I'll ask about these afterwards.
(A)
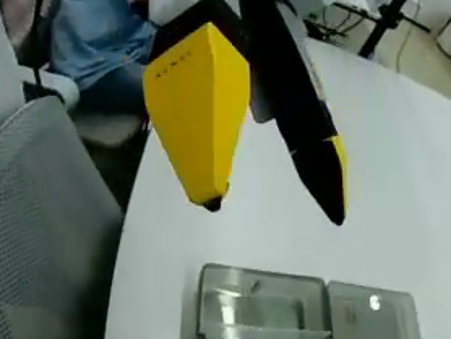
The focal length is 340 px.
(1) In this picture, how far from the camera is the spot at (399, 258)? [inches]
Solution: Around 15.2 inches
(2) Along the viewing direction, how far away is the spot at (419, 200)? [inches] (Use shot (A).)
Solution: Around 18.6 inches
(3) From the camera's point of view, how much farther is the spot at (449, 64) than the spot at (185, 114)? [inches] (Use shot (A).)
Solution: Around 138.4 inches
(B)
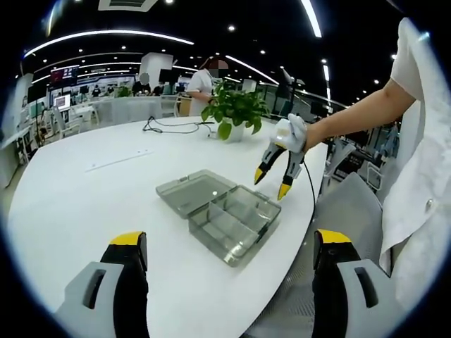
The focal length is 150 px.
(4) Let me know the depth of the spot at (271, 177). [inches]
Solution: Around 20.0 inches
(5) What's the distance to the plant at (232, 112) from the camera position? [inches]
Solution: Around 26.7 inches
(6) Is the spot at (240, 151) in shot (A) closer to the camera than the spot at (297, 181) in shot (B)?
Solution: Yes
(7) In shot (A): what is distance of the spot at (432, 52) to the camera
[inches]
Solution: Around 140.8 inches
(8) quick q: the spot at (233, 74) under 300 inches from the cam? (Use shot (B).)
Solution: Yes
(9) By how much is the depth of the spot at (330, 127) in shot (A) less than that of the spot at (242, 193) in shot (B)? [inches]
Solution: 6.1 inches
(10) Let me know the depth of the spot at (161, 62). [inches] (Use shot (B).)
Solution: Around 153.4 inches
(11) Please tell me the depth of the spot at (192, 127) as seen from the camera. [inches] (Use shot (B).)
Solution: Around 37.5 inches
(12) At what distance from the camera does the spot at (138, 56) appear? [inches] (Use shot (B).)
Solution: Around 139.9 inches
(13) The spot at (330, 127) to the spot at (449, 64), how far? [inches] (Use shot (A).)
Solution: Around 179.2 inches
